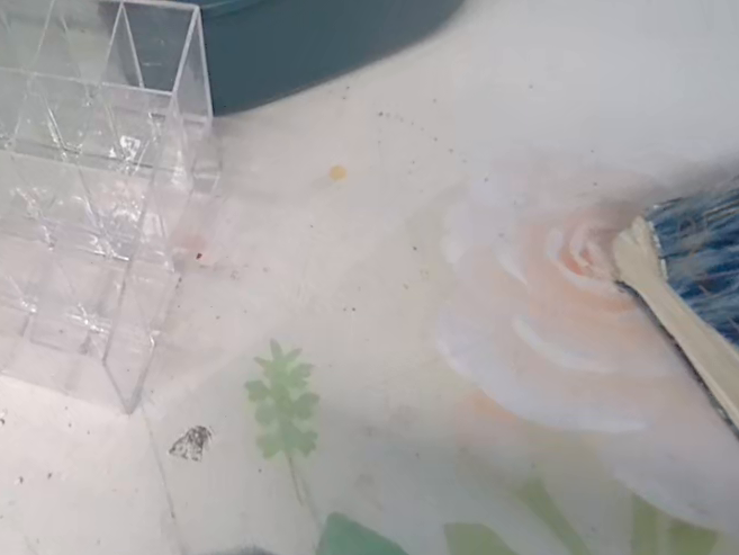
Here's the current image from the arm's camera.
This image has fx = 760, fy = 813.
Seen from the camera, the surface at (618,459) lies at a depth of 25cm.
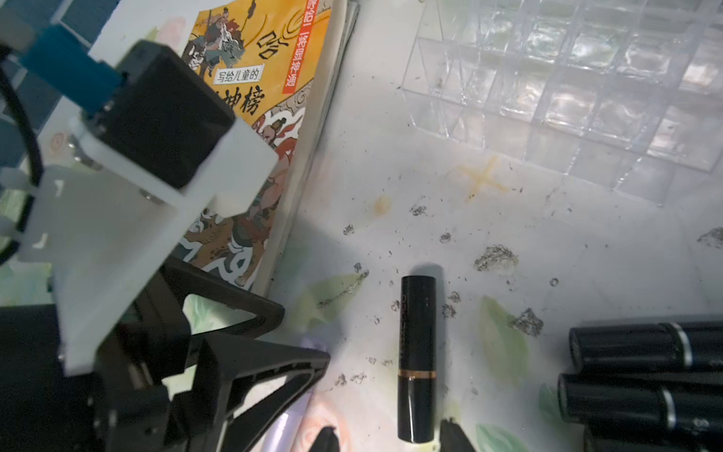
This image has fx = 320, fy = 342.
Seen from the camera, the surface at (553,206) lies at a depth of 17cm.
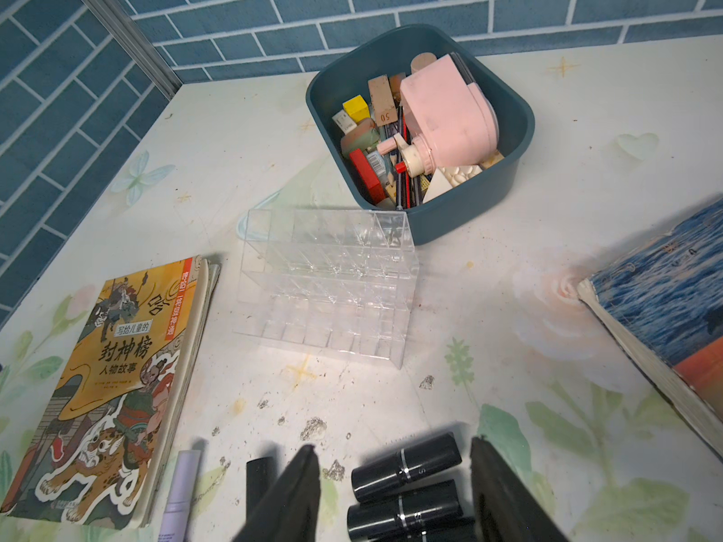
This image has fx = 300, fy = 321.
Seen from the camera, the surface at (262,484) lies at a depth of 23cm.
